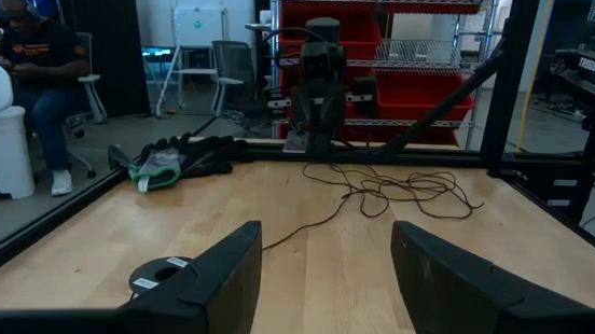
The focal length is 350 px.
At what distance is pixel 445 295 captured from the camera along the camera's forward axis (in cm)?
7.6

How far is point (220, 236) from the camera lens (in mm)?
454

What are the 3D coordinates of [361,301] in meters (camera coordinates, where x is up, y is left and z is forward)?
(-0.133, -0.064, 0.342)

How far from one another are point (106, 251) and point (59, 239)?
7.6 centimetres

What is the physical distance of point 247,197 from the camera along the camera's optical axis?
57.0 cm

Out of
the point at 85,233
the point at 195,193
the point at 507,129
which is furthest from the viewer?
the point at 507,129

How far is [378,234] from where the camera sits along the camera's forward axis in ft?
1.529

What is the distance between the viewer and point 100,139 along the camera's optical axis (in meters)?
3.366

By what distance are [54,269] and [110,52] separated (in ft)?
13.868

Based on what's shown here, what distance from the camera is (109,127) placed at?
3.726 meters

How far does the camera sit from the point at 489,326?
61mm

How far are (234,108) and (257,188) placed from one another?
2499mm

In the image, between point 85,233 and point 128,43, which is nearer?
point 85,233

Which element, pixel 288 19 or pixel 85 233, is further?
pixel 288 19

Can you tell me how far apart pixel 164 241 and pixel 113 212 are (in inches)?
5.10

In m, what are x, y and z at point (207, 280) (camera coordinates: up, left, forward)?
(-0.022, 0.017, 0.067)

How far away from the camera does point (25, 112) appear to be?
240.8 cm

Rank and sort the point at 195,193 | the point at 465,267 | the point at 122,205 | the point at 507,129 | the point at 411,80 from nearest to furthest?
the point at 465,267, the point at 122,205, the point at 195,193, the point at 507,129, the point at 411,80

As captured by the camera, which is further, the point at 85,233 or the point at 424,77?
the point at 424,77

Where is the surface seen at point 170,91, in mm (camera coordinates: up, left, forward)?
(986, 1644, 4562)

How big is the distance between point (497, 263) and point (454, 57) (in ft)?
6.735

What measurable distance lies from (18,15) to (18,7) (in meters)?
0.052

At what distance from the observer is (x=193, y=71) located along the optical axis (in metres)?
4.376
